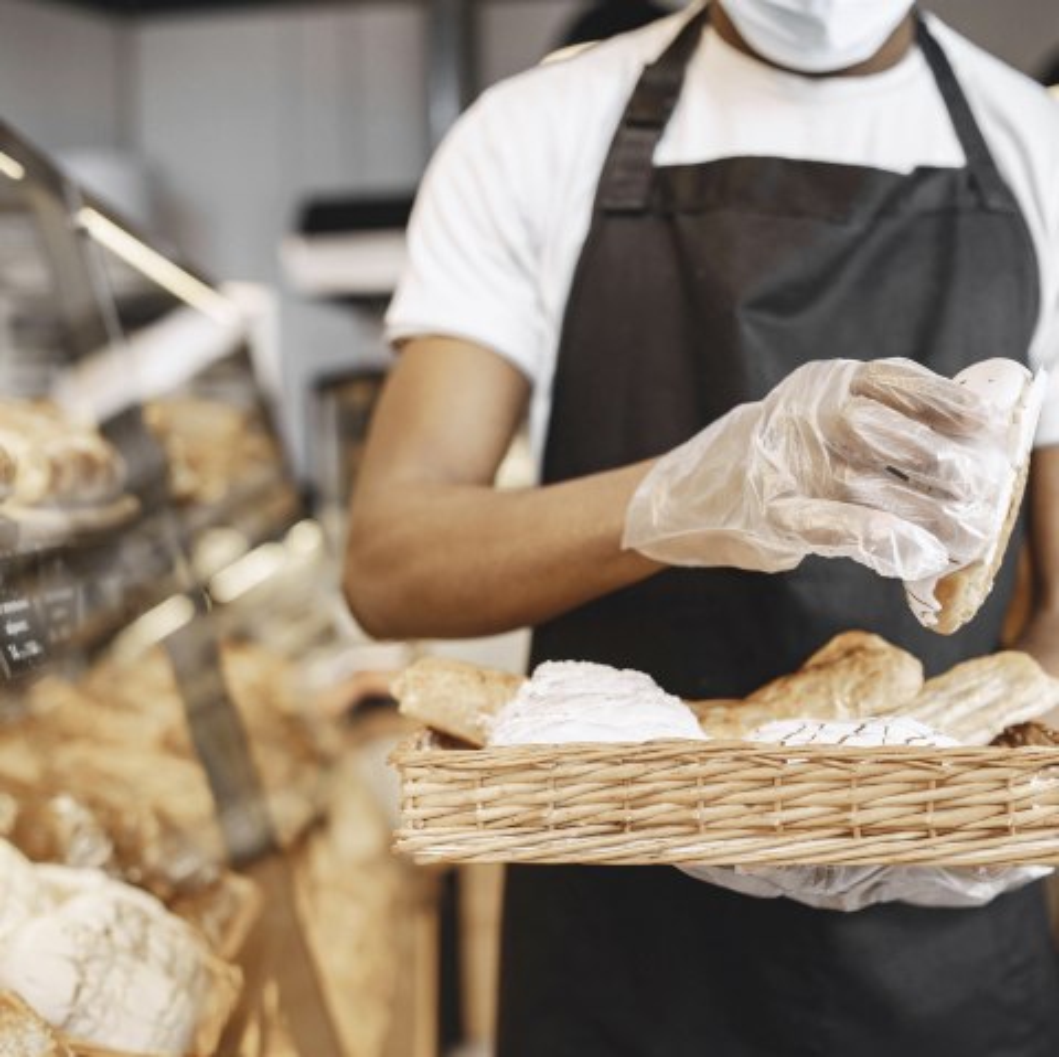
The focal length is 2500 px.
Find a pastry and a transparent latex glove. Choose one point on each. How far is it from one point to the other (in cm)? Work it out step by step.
Pastry: at (982, 572), depth ~ 114.6 cm
Transparent latex glove: at (830, 475), depth ~ 116.6 cm
Offset in the image plane ~ 8.1 cm
Depth offset = 116.6 - 114.6 = 2.0 cm
Total distance = sqrt(offset in the image plane**2 + depth offset**2) = sqrt(8.1**2 + 2.0**2) = 8.3 cm
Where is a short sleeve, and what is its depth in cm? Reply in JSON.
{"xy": [477, 239], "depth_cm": 148.0}
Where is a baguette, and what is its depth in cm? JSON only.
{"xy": [824, 687], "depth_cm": 132.3}
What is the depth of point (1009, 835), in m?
1.136
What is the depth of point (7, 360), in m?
1.780
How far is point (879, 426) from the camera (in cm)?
114.2
